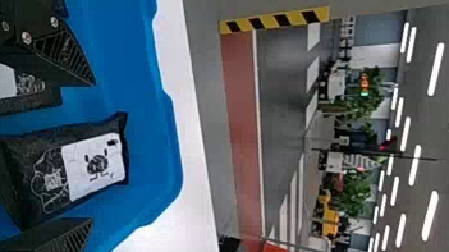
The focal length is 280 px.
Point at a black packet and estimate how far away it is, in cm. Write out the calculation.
Location: (54, 165)
Opposite edges: (54, 128), (70, 209)
Size in pixels = sqrt((70 - 54)**2 + (209 - 128)**2) = 83 px
Actual size ~ 7.6 cm
Depth = focal length * actual size / size in pixels = 280 * 7.6 / 83 = 25.6 cm
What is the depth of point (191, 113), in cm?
49.5
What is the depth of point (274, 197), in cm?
442.1
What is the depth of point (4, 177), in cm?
22.4
